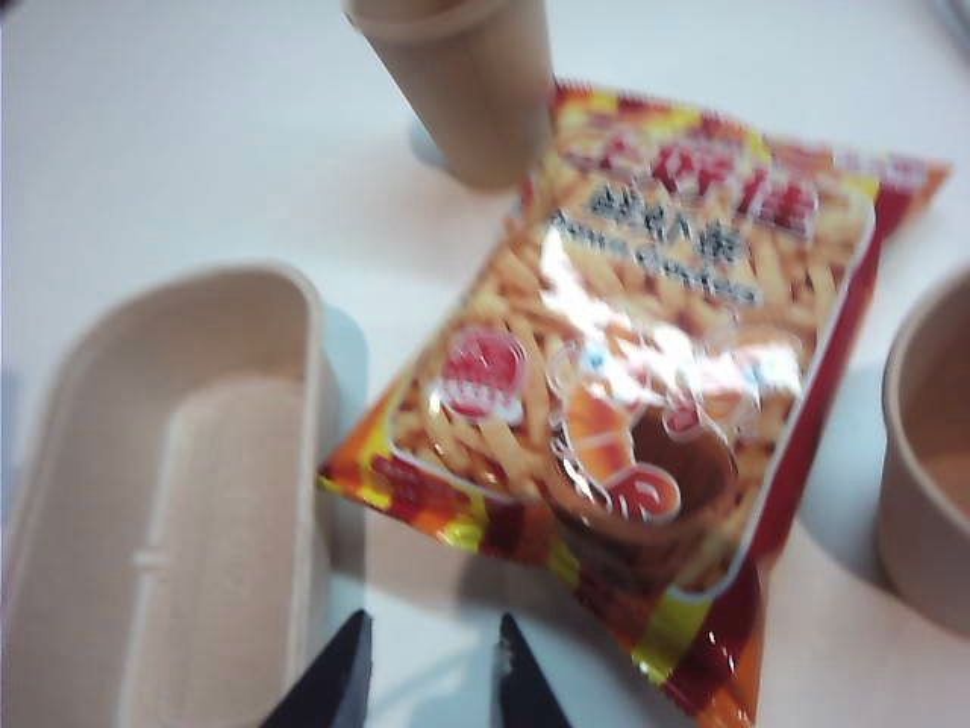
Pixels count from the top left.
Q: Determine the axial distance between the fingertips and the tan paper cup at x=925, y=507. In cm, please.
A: about 3.2 cm
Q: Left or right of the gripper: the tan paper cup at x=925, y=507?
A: right
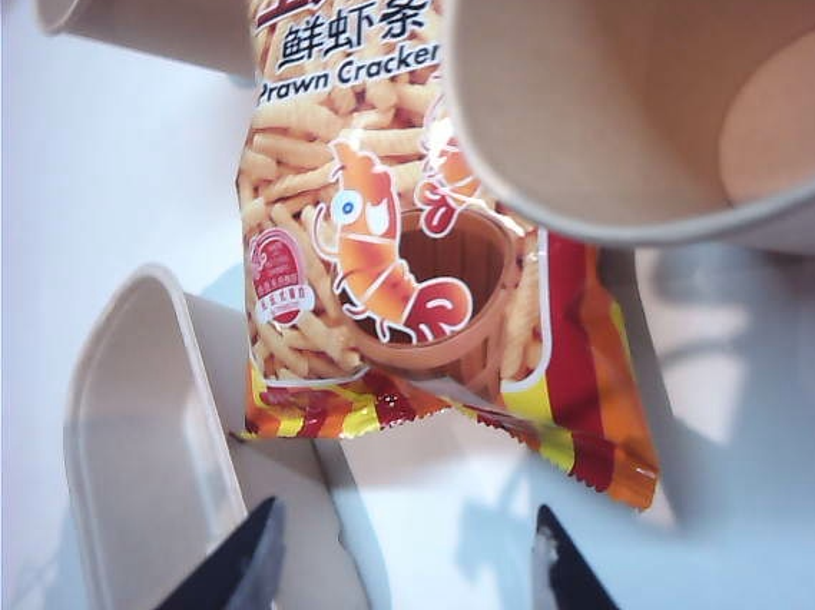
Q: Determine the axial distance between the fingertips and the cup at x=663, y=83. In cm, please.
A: about 7.9 cm
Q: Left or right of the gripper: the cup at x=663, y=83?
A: right
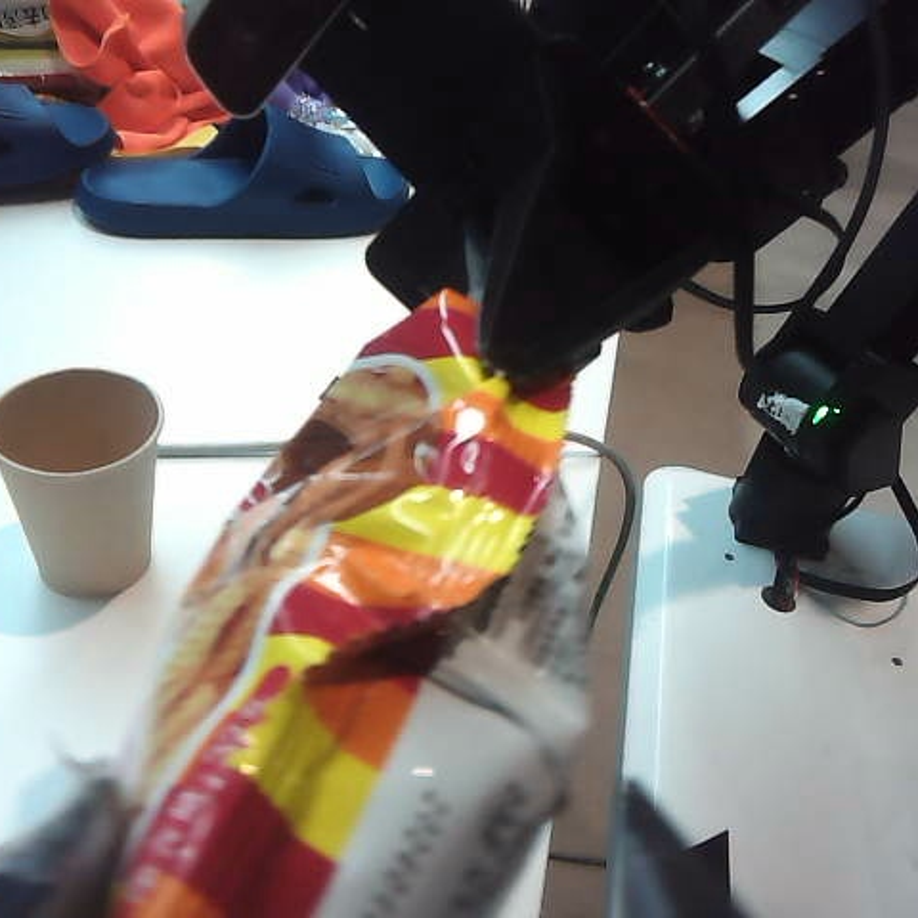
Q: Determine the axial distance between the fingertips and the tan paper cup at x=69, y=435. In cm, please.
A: about 30.9 cm
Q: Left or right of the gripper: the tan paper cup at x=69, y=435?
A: left
